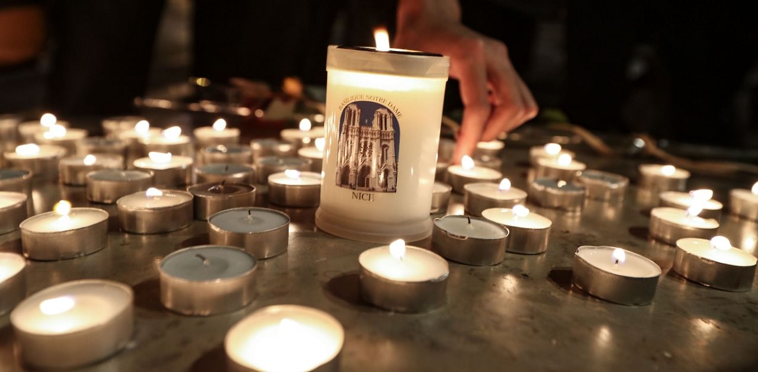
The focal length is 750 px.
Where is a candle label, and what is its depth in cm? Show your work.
Position in the image: (368, 146)
Edges: (365, 199), (371, 96)
Size in pixels = √((371 - 365)² + (199 - 96)²) = 103 px
Actual size ≈ 5.0 cm
Distance = focal length × actual size / size in pixels = 750 × 5.0 / 103 = 36.4 cm
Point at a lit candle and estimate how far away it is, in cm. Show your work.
Position in the image: (381, 143)
Edges: (371, 239), (385, 30)
Size in pixels = √((385 - 371)² + (239 - 30)²) = 209 px
Actual size ≈ 10.3 cm
Distance = focal length × actual size / size in pixels = 750 × 10.3 / 209 = 37.0 cm
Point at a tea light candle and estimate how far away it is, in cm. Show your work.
Position in the image: (207, 280)
Edges: (161, 284), (252, 276)
Size in pixels = √((252 - 161)² + (284 - 276)²) = 91 px
Actual size ≈ 3.8 cm
Distance = focal length × actual size / size in pixels = 750 × 3.8 / 91 = 31.3 cm
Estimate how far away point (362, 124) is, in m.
0.366
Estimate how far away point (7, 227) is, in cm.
37.7
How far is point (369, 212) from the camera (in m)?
0.383
